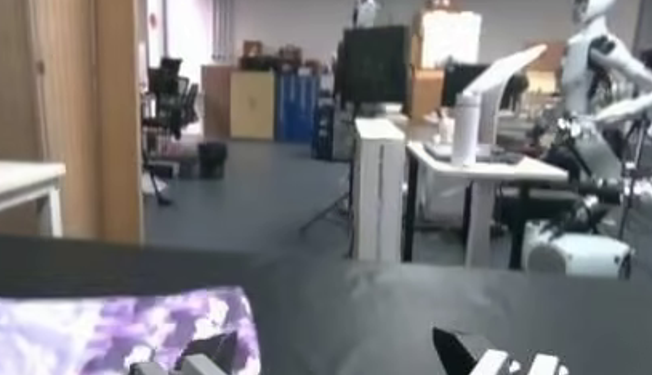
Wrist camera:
**Question:** distance the point at 410,5 and the point at 103,72
(1) 5.3 metres
(2) 1.4 metres
(3) 0.7 metres
(4) 2.7 metres
**Answer:** 1

**Question:** What's the depth to the point at 508,28?
(1) 4.1 metres
(2) 6.8 metres
**Answer:** 2

**Question:** What's the camera depth reading for the point at 410,5?
(1) 29.7 metres
(2) 14.3 metres
(3) 6.9 metres
**Answer:** 3

